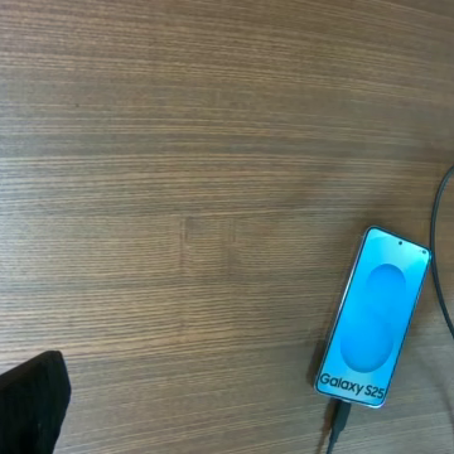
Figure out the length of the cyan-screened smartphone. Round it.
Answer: around 6 inches
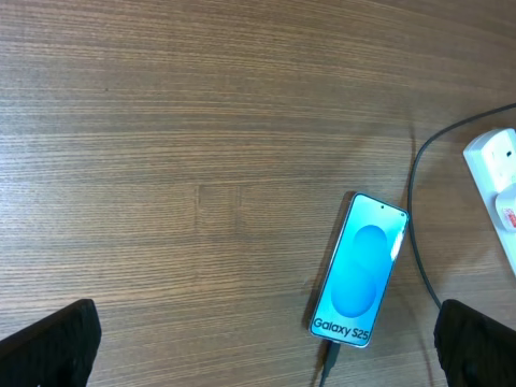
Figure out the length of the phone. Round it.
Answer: around 6 inches
